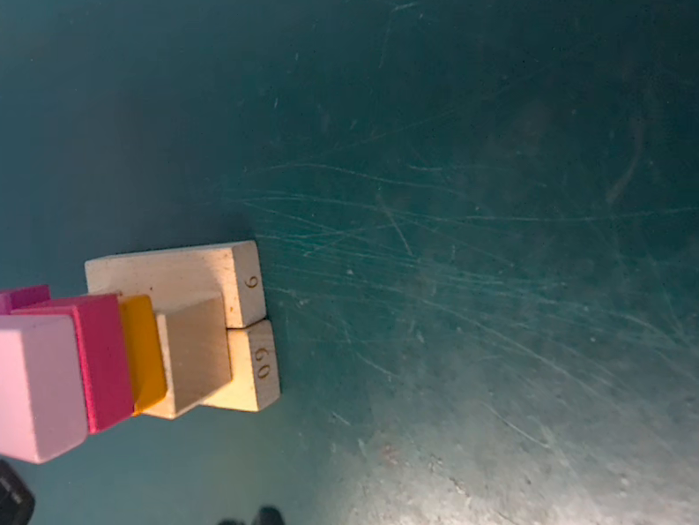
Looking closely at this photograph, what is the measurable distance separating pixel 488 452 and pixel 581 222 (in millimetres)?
63

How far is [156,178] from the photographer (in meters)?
0.215

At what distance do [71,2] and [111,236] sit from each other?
0.093 metres

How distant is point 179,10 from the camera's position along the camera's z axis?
199mm

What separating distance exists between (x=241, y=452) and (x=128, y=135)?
12.0 centimetres

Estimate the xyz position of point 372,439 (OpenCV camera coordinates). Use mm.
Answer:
(5, 50, 192)

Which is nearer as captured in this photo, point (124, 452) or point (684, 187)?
point (684, 187)

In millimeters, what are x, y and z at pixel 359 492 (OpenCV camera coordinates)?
(1, 67, 197)

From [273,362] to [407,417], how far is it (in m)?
0.046

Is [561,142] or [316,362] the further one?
[316,362]

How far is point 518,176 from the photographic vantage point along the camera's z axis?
0.529ft

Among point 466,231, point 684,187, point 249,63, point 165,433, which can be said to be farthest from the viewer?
point 165,433

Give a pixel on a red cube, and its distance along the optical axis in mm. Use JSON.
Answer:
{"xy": [100, 354], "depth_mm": 144}

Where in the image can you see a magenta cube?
(3, 301)

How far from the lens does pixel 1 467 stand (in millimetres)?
136

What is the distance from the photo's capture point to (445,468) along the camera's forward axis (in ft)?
0.600

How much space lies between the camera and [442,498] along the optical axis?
18.5cm

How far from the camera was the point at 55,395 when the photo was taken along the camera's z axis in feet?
0.435

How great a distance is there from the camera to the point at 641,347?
6.15 inches
